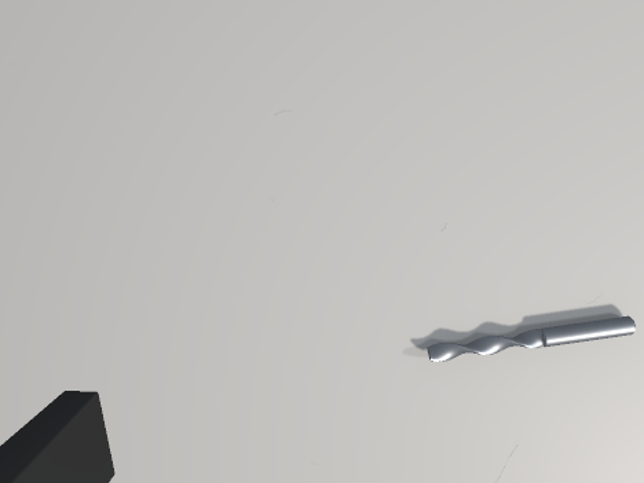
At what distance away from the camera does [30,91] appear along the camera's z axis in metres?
0.26

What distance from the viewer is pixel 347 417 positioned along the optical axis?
0.864ft

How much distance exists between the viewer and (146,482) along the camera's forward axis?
26.9 cm

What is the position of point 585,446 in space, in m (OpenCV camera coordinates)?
(0.140, 0.109, 0.259)

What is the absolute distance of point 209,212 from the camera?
0.26 metres

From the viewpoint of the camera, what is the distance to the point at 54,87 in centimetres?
26.2

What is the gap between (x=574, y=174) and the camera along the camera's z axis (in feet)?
0.83

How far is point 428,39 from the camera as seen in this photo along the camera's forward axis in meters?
0.25

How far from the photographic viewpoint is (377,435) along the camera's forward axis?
0.26 meters

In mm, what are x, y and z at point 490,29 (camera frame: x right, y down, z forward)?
(84, -105, 253)

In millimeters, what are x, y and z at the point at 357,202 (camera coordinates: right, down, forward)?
(18, -19, 259)

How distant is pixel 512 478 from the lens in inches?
10.30

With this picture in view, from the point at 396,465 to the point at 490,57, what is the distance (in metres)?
0.21
